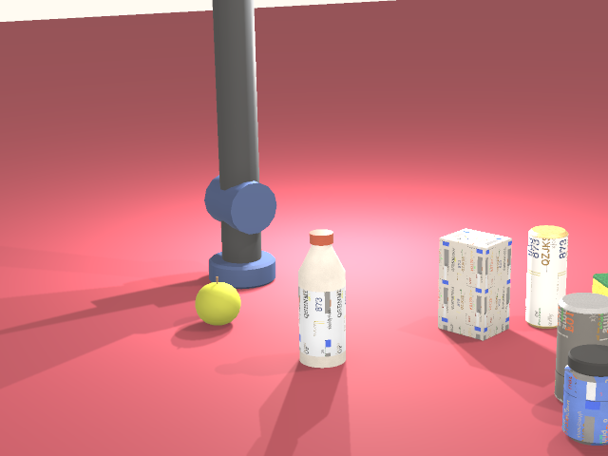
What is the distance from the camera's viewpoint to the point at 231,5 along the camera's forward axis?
1763mm

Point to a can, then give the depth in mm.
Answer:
[545,275], 1652 mm

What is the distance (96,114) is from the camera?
3.307 m

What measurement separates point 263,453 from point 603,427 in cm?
36.6

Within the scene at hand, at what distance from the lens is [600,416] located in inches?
51.66

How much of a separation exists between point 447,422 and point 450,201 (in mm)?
1002

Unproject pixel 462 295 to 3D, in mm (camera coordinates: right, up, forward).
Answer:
(212, -91, 1643)

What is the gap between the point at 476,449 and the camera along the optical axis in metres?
1.322

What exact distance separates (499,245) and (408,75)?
2.328 m

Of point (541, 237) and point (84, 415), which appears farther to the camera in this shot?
point (541, 237)

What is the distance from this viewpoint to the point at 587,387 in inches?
51.46

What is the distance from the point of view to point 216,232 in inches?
85.31

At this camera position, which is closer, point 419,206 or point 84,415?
point 84,415

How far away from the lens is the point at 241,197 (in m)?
1.823

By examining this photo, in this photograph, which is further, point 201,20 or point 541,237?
point 201,20

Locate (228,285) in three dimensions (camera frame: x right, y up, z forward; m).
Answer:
(-0.105, -0.080, 1.701)

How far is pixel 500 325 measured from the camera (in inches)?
65.31

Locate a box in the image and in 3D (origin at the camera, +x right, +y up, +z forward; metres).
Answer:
(474, 283), at (0.226, -0.074, 1.625)

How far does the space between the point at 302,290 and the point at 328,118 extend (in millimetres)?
1707
